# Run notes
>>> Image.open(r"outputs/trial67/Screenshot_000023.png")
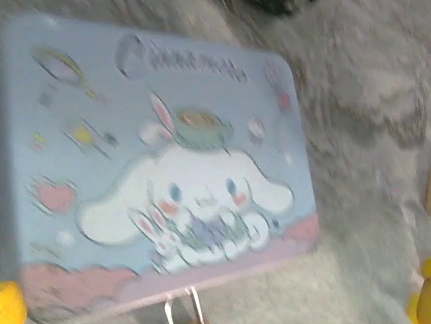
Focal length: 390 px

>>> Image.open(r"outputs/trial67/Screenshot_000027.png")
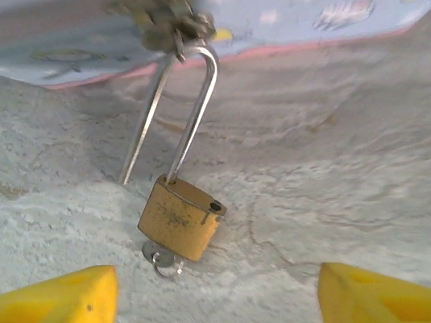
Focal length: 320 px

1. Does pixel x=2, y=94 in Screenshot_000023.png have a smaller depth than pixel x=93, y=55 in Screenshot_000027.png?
No.
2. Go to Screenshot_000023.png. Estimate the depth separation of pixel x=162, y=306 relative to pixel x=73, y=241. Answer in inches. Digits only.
3.9
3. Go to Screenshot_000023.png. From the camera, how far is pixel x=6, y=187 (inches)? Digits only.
6.1
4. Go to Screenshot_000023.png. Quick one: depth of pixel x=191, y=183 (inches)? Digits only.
7.8
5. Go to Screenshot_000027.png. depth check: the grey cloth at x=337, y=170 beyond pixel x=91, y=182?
No.
